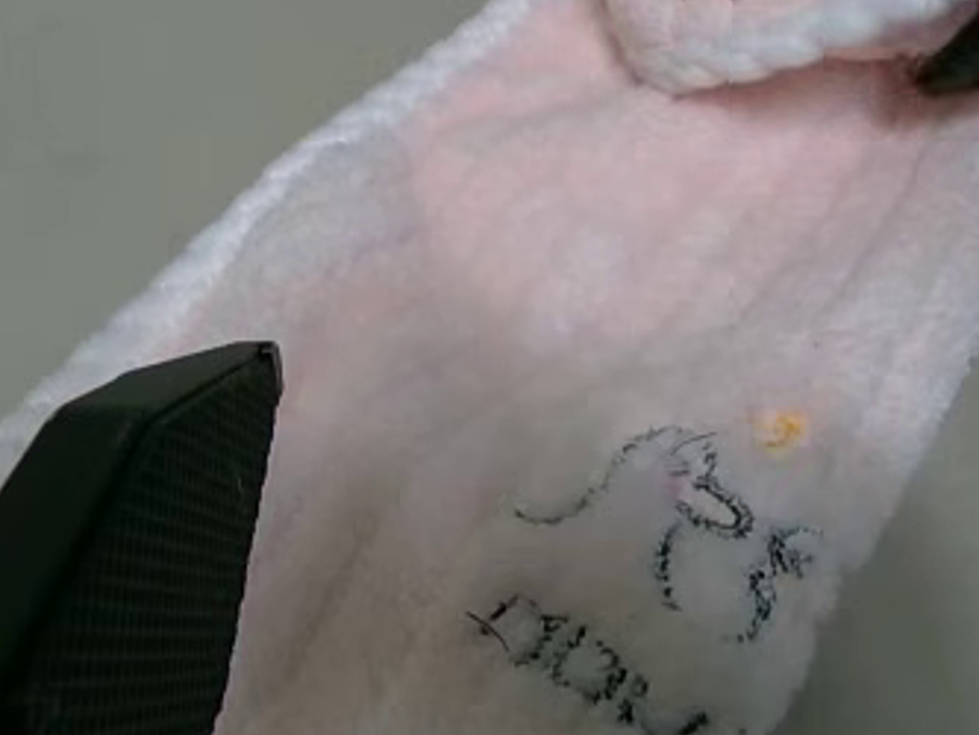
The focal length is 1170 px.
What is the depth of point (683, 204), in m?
0.212
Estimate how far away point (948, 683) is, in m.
0.159
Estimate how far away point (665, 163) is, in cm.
21.7
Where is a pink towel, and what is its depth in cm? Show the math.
Pixel: (630, 342)
Edges: (249, 197), (881, 524)
Size in the image = sqrt((881 - 249)^2 + (524 - 197)^2) = 712 px
Actual size: about 12.0 cm
Distance from the camera = focal length * actual size / size in the image = 1170 * 12.0 / 712 = 19.7 cm
